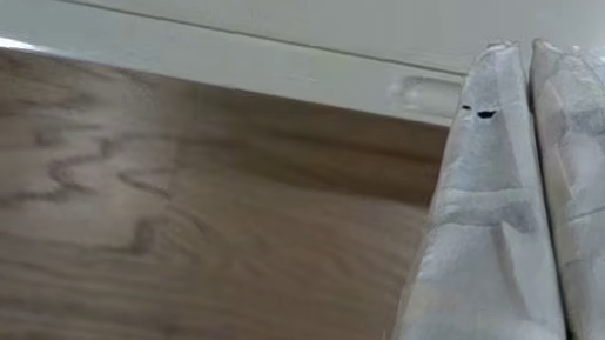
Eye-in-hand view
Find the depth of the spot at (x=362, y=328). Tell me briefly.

Estimated at 86.5 cm.

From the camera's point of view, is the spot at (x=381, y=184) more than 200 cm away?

No

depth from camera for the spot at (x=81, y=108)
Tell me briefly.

Close to 88.1 cm.

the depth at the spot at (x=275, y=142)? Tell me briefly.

Close to 87.4 cm.

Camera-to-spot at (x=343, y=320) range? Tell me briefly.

It's roughly 86.6 cm from the lens.

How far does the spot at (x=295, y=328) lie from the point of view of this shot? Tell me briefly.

I'd estimate 86.9 cm.

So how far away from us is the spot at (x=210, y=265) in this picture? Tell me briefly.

Its depth is about 87.4 cm.

